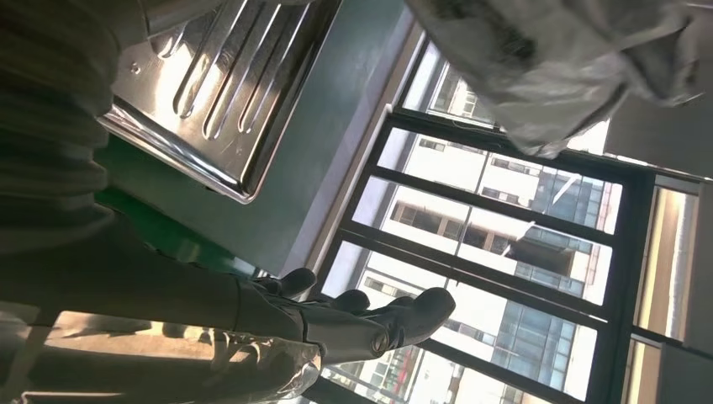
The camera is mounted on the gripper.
For this image, is the surface at (218, 263) less than 100 centimeters away from the camera?
yes
From the camera, how far is the surface at (129, 66) (centimeters)? No need to be exact. Reply in plain English.
Close to 23 centimeters.
Any idea how far the surface at (110, 124) is from the surface at (218, 263) (centimeters)? No need to be exact. Reply in plain English.
~28 centimeters
I'd like the distance from the camera to the surface at (110, 124). Report lengths in centimeters. No need to be exact. Reply in plain English.
It's roughly 23 centimeters from the lens.
